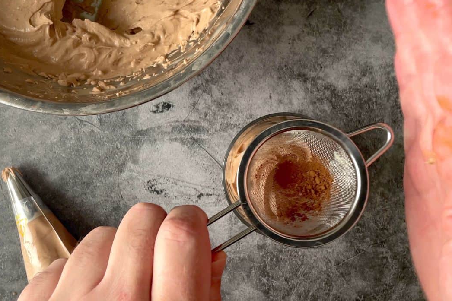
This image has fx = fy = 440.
How much is the width of the sieve mesh screen seen at (x=280, y=201)?
7.0 cm.
Looking at the picture, what's the actual width of the fine mesh sieve seen at (x=302, y=151)?
8.0 cm.
Check whether the width of the sieve metal rim seen at (x=352, y=156) is under 5.2 cm.
No.
Does the width of the cocoa powder seen at (x=300, y=188) exceed 3 cm?
Yes.
Ignore everything else; how wide is the sieve handle seen at (x=234, y=236)?
2.3 cm.
